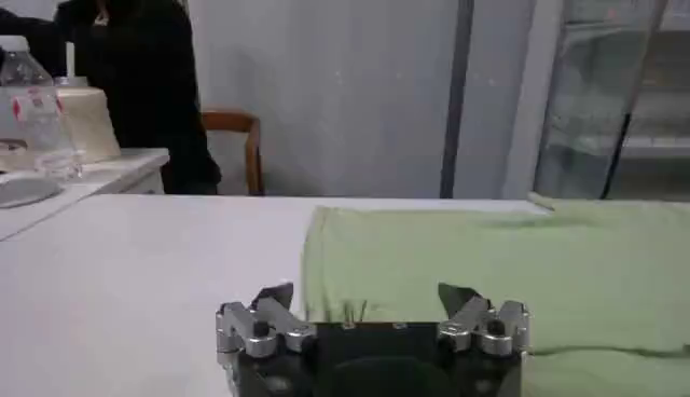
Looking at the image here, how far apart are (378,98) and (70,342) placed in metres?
1.61

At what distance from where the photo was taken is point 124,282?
1.121 ft

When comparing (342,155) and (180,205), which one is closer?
(180,205)

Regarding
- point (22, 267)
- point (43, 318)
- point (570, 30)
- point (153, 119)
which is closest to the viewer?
point (43, 318)

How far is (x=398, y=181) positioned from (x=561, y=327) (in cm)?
158.9

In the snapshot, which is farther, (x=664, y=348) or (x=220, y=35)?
(x=220, y=35)

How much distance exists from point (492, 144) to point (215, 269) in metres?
1.69

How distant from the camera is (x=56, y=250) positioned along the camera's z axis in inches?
15.58

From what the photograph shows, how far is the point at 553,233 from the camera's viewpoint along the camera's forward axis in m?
0.44

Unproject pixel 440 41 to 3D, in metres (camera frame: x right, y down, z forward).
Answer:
(0.431, -0.736, 1.617)

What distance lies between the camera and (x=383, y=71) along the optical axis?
1670 mm

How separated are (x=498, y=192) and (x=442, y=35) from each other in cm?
83.1

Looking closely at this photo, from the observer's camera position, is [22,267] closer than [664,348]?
No

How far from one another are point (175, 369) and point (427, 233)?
0.984 ft

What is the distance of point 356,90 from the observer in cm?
170.1

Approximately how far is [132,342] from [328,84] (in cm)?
157.6

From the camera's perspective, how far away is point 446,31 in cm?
160.2

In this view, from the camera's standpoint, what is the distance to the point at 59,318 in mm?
295

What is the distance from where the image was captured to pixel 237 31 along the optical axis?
162.1cm

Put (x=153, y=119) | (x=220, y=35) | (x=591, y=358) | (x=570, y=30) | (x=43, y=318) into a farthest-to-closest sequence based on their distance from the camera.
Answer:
1. (x=220, y=35)
2. (x=570, y=30)
3. (x=153, y=119)
4. (x=43, y=318)
5. (x=591, y=358)

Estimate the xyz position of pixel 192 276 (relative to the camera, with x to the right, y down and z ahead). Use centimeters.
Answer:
(-15.2, 7.3, 35.1)

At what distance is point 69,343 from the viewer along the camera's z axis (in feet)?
0.89

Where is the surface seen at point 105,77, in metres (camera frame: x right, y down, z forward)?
(-0.514, -0.269, 0.753)
